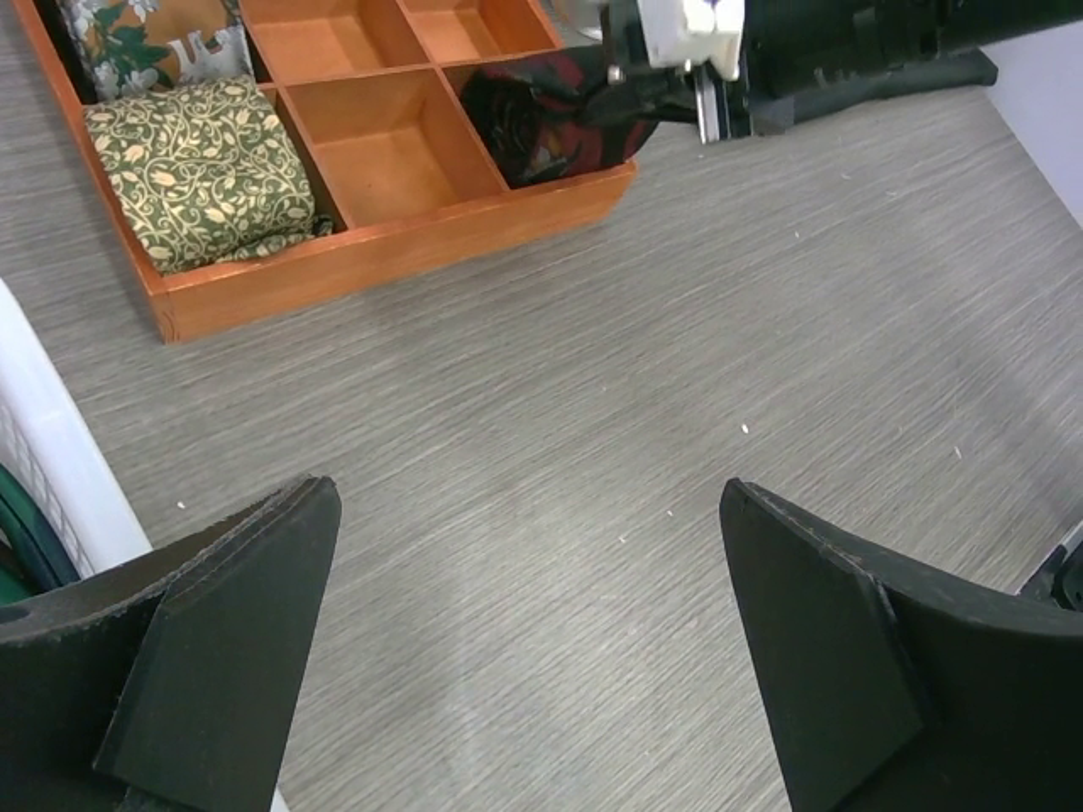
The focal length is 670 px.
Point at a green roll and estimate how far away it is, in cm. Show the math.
Location: (203, 170)
Edges: (172, 91), (239, 259)
Apparent span = √((239 - 172)² + (259 - 91)²) = 181 px
True span ≈ 6.9 cm
Depth = focal length · true span / apparent span = 670 · 6.9 / 181 = 25.5 cm
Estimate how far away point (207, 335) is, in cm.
30.6
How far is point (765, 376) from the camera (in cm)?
42.7
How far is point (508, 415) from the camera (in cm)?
34.9
